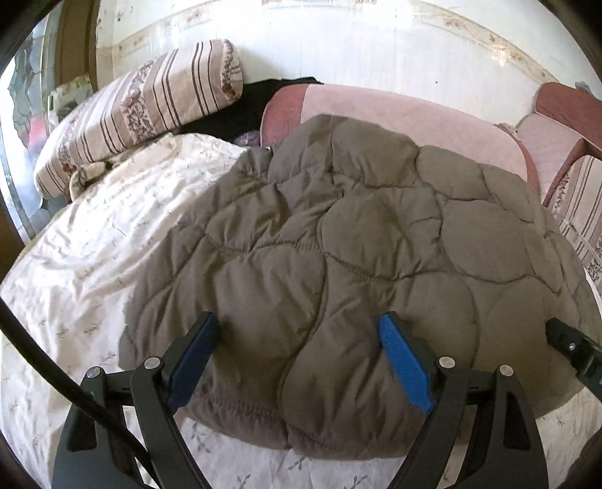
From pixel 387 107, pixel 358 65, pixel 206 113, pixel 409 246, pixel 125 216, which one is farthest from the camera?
pixel 358 65

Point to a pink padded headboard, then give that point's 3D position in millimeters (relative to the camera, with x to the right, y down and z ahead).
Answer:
(395, 117), at (207, -291, 409)

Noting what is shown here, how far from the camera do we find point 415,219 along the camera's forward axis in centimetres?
16.2

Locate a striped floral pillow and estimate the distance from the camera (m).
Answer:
[143, 109], 0.381 m

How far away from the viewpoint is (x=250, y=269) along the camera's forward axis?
142 millimetres

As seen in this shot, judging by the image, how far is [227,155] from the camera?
0.46m

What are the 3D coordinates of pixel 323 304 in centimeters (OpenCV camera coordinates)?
(1.3, 2.9, 12.4)

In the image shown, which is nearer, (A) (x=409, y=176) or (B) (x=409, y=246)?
(B) (x=409, y=246)

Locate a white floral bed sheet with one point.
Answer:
(94,263)

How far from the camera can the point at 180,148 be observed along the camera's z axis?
0.48 m

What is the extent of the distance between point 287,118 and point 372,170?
353 millimetres

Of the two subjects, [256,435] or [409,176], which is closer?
[256,435]

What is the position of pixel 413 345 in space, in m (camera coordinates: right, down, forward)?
(0.046, 0.038, 0.081)

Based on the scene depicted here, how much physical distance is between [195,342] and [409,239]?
0.15m

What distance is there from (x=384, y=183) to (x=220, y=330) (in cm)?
17.1

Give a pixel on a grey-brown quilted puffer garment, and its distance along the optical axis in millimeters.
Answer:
(339, 263), 140 millimeters

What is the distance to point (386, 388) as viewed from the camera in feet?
0.30

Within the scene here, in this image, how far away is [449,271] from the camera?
0.13 m

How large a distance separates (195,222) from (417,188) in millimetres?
194

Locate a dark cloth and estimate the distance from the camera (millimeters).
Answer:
(241,109), 499 millimeters

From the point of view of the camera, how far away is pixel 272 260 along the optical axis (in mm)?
146

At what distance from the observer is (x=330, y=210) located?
0.17 m
